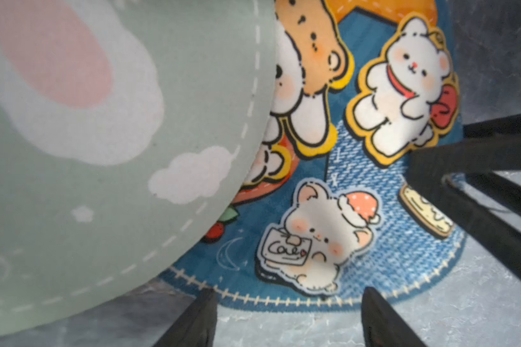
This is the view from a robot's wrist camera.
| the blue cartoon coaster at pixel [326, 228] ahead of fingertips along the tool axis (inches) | 0.8 |
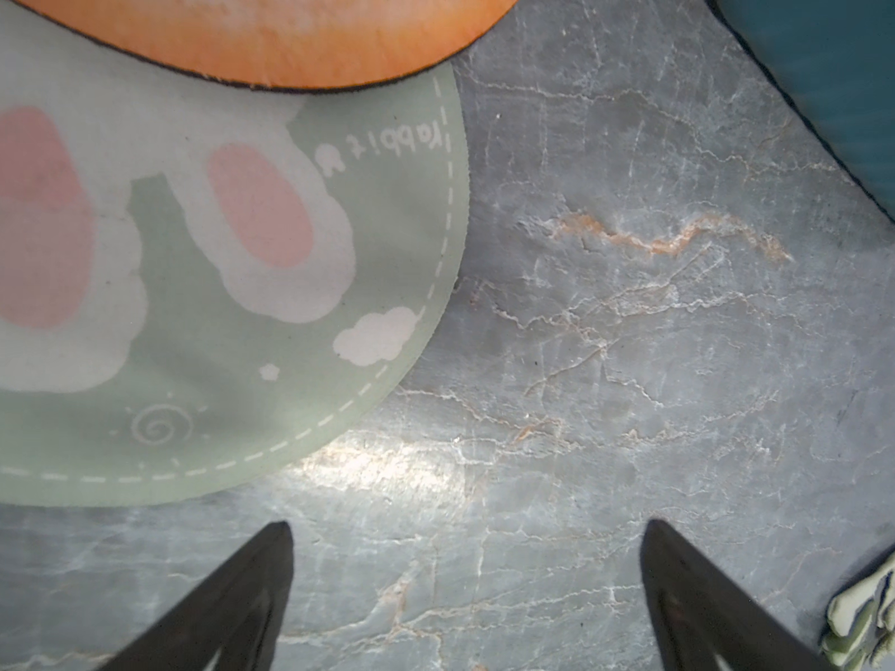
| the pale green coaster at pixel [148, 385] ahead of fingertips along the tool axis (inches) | 1.1 |
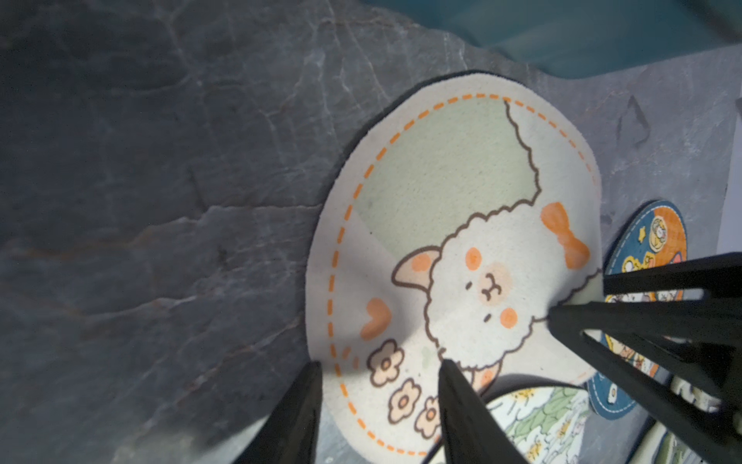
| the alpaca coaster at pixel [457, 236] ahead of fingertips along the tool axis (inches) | 1.6 |
